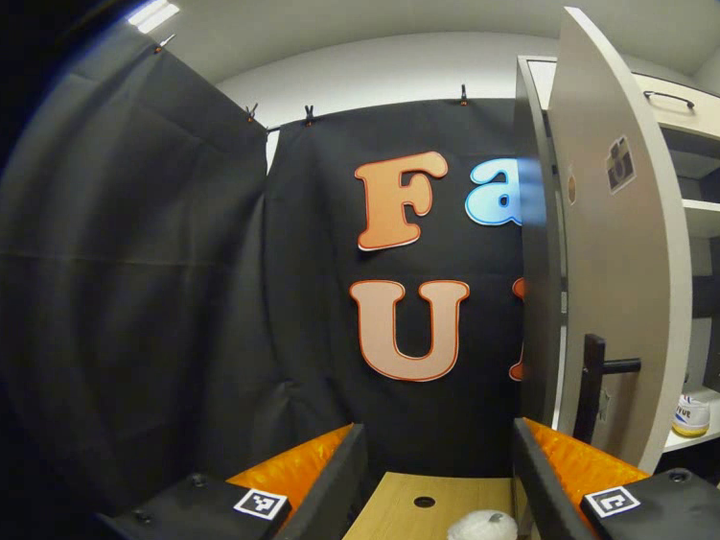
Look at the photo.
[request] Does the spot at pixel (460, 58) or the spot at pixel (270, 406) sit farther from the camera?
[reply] the spot at pixel (460, 58)
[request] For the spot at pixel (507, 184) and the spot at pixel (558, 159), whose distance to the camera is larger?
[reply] the spot at pixel (507, 184)
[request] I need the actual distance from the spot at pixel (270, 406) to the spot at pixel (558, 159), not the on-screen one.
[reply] 37.0 in
